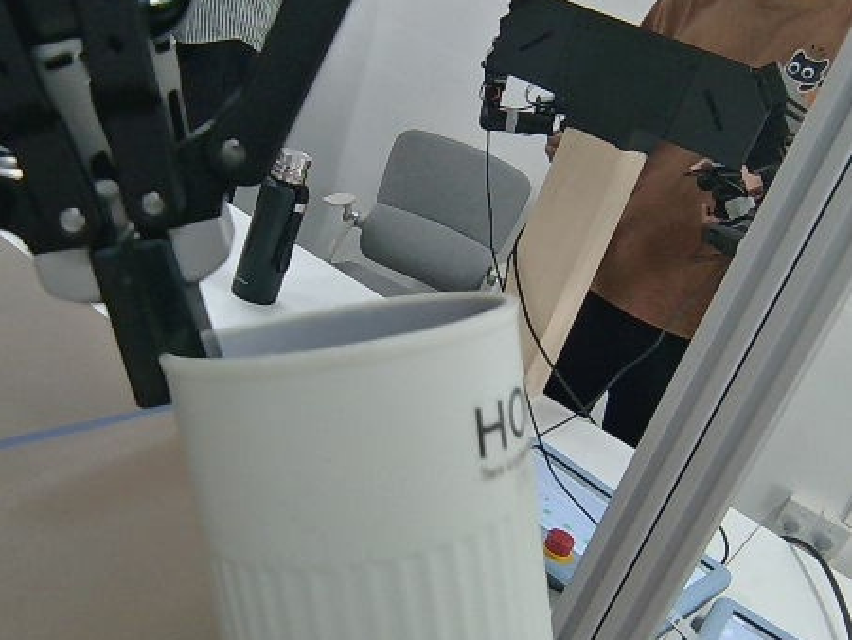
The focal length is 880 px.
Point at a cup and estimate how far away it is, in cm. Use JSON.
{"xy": [356, 440], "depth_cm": 18.9}
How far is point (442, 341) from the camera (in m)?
0.19
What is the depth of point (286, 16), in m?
0.18
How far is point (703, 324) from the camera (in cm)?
51.2
